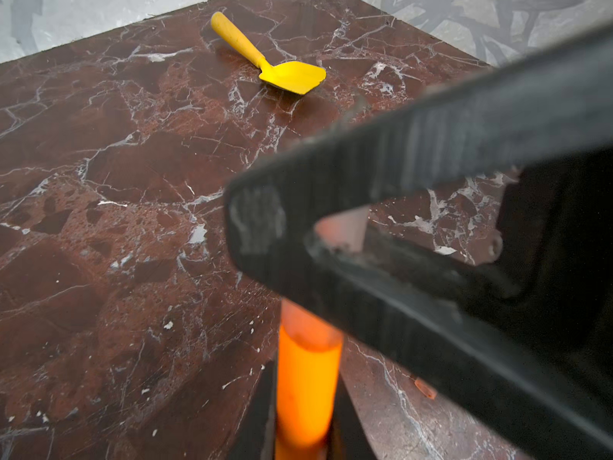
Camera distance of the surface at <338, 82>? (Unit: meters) approx. 0.389 metres
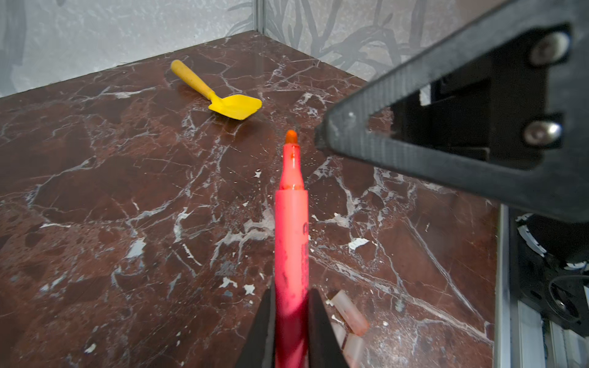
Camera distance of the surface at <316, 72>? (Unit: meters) approx. 0.518 metres
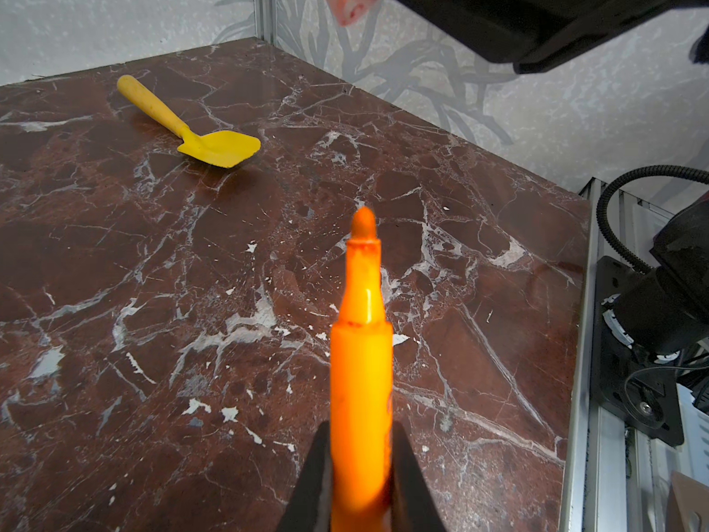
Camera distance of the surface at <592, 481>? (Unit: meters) approx. 0.218 metres
